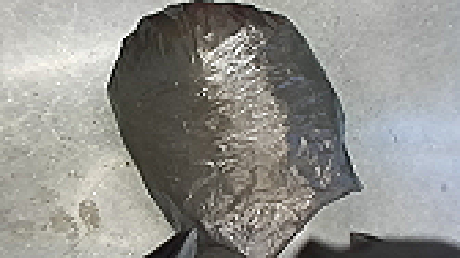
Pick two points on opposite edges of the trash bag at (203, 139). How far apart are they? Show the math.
Real span ~ 25.5 cm
Endpoints: (139, 172), (323, 80)
Span in pixels = sqrt((323 - 139)**2 + (172 - 80)**2) = 206 px
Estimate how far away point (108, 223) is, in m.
0.413
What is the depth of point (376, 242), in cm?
9.8
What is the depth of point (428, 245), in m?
0.103
